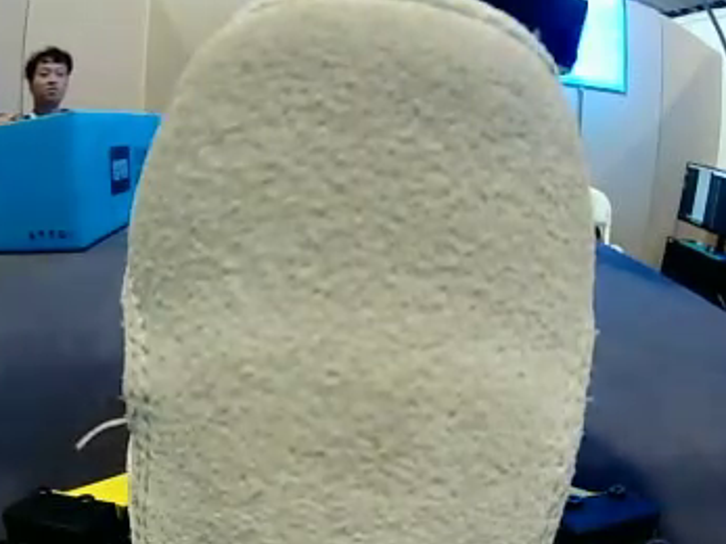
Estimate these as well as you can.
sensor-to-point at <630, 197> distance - 2.16 m
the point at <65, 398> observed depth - 0.16 m
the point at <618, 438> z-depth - 0.16 m
